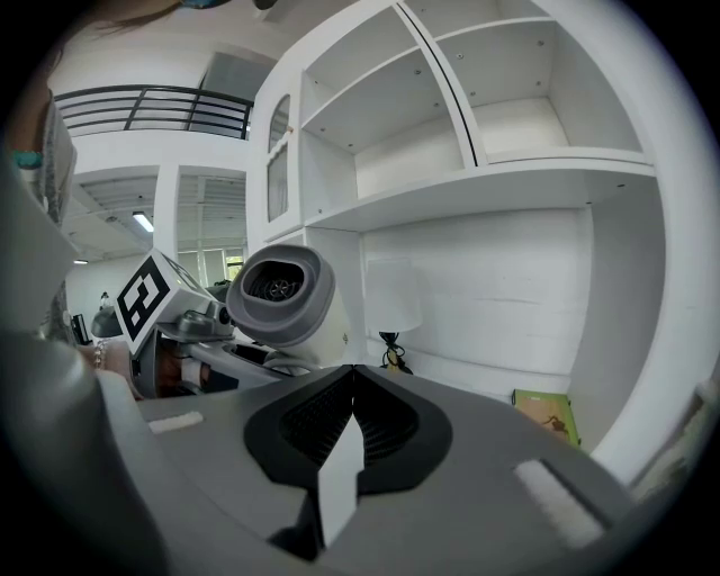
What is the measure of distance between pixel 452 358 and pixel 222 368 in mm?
570

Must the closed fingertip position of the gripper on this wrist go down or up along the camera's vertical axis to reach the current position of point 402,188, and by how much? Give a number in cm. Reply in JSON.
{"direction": "up", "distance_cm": 20.7}

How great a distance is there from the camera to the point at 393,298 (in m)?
0.39

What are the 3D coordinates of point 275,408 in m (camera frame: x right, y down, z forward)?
(-0.032, 0.048, 0.052)

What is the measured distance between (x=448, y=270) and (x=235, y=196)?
3.20 metres

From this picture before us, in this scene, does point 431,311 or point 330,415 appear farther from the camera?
point 431,311

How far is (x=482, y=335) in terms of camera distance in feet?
1.34

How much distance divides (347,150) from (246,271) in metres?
0.66

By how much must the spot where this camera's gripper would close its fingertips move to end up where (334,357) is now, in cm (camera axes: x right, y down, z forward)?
(-1.4, 1.0, 3.1)

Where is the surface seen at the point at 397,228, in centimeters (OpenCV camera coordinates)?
(12.7, -17.7, 53.8)

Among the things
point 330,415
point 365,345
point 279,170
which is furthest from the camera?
point 365,345

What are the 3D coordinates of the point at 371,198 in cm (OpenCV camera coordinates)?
(2.4, -15.4, 29.2)

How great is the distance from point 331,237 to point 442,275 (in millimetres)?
351

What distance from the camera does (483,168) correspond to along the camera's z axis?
0.562ft

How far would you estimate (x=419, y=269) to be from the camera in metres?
0.51

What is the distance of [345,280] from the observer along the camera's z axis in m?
0.57

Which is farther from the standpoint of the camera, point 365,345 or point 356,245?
point 365,345

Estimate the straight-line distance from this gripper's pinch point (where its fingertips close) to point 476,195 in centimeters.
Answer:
33.3

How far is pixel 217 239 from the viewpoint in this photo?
3.02m

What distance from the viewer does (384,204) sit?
12.13 inches

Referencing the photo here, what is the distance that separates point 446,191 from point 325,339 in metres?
0.28

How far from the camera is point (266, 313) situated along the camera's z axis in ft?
0.28

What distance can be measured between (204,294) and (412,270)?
40.2cm

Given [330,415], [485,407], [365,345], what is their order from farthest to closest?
[365,345] > [330,415] > [485,407]

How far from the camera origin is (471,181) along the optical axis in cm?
19.7

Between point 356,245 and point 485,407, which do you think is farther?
point 356,245

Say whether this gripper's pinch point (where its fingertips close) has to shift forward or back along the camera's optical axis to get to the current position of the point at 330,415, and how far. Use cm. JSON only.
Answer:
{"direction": "back", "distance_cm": 3.2}
